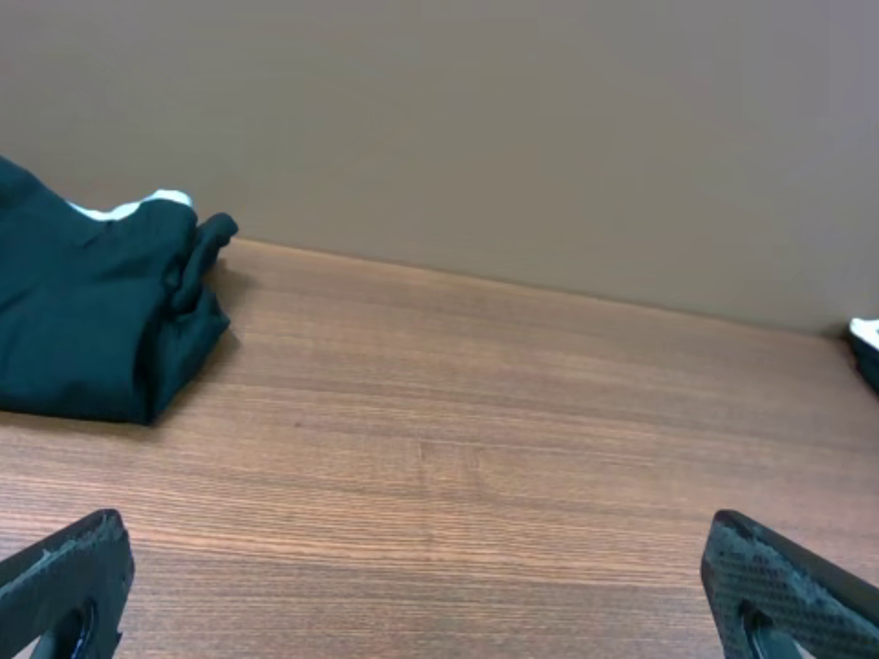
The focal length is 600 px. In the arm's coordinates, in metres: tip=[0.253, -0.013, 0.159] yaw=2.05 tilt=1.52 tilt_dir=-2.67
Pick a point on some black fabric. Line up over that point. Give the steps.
Black fabric: pixel (21, 308)
Spot straight below the gripper: below the picture
Error right in the picture ≈ -0.214 m
Error up in the picture ≈ 0.245 m
Picture right, in the arm's axes = (cos(yaw), sin(yaw)) = (cos(2.05), sin(2.05)) = (-0.461, 0.887)
Picture up, in the arm's axes = (-sin(yaw), cos(yaw)) = (-0.887, -0.461)
Move = error right × picture right + error up × picture up = -0.214 × (-0.461, 0.887) + 0.245 × (-0.887, -0.461) = (-0.119, -0.303) m
Goal = tip + move = (0.253, -0.013) + (-0.119, -0.303) = (0.134, -0.316) m
Length of the move = √((-0.119)² + (-0.303)²) = 0.326 m
Lined up already (within 0.02 m)? 0.326 ≥ 0.02, so no
